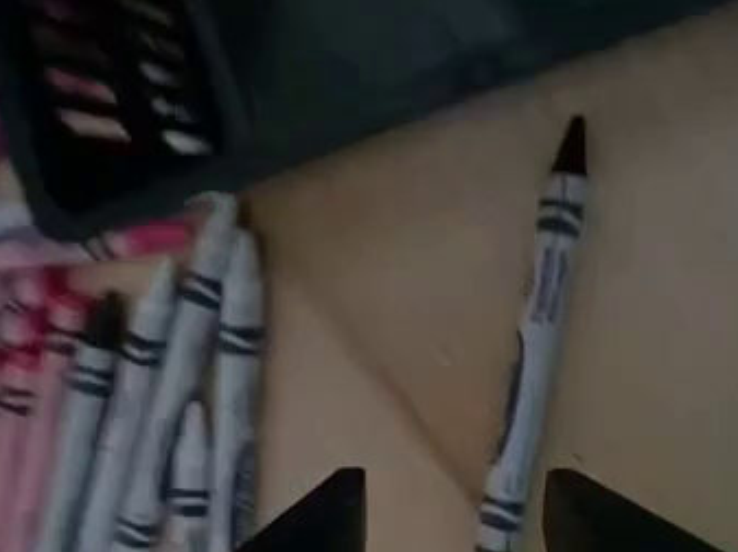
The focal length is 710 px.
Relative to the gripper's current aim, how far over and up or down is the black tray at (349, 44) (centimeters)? left by 2.1; up by 7.1
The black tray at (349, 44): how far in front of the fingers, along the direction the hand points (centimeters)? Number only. 6.6
